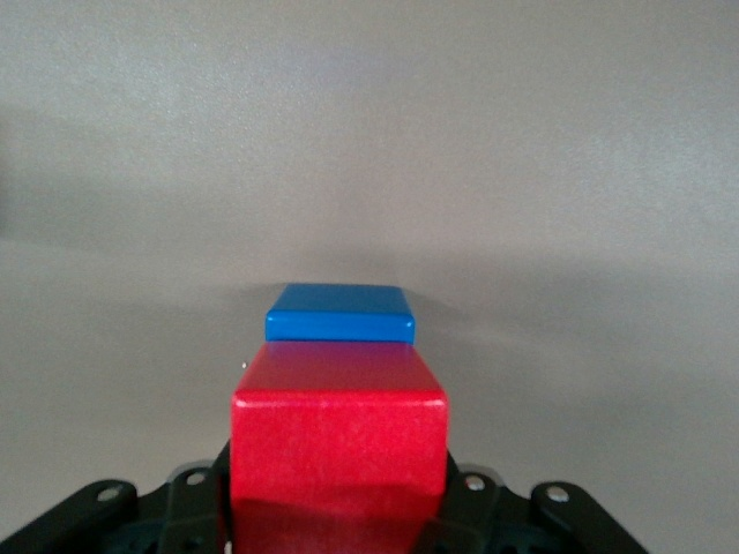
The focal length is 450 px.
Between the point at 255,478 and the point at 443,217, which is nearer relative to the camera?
the point at 255,478

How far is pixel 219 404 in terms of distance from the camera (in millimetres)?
201

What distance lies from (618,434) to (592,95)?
15.2 cm

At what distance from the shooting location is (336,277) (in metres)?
0.191

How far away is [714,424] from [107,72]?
30.5cm

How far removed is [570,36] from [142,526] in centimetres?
21.5

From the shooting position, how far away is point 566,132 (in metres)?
0.181

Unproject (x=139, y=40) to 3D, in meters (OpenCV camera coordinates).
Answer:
(-0.091, -0.093, 0.172)

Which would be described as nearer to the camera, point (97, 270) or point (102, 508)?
point (102, 508)

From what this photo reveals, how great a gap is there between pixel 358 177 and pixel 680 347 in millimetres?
163

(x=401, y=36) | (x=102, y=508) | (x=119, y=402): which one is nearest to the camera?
(x=102, y=508)

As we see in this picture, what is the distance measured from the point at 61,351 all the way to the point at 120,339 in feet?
0.089

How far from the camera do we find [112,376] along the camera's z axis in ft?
0.648

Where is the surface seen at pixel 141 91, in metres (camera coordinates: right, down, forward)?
(-0.092, -0.074, 0.176)

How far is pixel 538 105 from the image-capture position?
0.179m

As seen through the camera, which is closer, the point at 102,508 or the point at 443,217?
the point at 102,508

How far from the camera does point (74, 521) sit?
98 millimetres

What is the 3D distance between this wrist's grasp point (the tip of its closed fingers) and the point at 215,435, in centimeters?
7.4

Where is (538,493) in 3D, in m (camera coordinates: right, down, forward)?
(0.040, 0.052, 0.107)

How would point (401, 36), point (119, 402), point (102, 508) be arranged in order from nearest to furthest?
point (102, 508) → point (401, 36) → point (119, 402)

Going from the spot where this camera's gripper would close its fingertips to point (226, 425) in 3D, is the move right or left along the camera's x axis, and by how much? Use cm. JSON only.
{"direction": "left", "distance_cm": 5.5}

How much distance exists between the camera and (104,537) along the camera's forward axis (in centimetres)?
10.0

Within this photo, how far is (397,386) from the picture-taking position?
111mm

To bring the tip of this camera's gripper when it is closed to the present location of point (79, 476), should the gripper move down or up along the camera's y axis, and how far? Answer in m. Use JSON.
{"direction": "down", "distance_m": 0.032}

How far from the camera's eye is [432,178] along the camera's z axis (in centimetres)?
18.4

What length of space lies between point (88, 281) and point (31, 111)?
0.070 meters

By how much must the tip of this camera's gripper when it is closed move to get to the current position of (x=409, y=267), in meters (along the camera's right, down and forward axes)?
(0.026, -0.065, 0.027)
